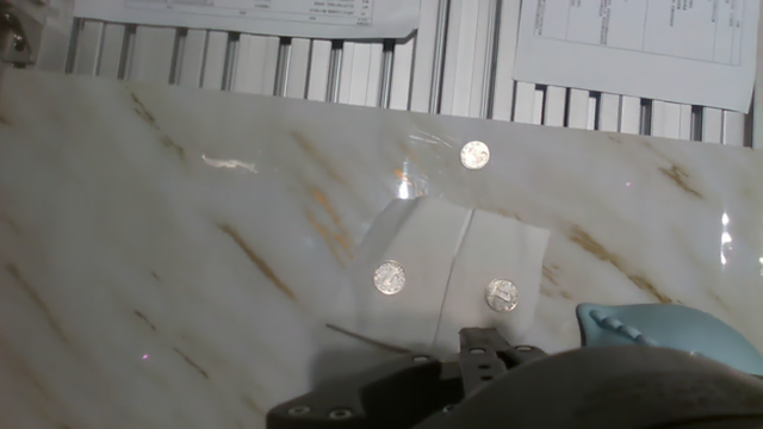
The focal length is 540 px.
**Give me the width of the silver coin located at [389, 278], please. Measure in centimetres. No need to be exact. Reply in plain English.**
Somewhere near 2cm.

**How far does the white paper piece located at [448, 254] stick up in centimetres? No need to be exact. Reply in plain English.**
It's 5cm tall.

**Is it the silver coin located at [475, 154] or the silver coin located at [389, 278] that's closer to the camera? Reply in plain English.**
The silver coin located at [389, 278] is the nearer one.

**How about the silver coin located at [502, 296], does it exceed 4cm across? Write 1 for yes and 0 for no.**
0

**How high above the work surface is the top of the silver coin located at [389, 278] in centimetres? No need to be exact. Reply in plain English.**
Its top is 5cm up.

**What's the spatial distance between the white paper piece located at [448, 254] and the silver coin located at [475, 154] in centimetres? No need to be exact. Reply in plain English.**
It's about 11cm.

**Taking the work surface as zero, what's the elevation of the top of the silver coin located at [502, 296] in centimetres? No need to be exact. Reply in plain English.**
It reaches 5cm.

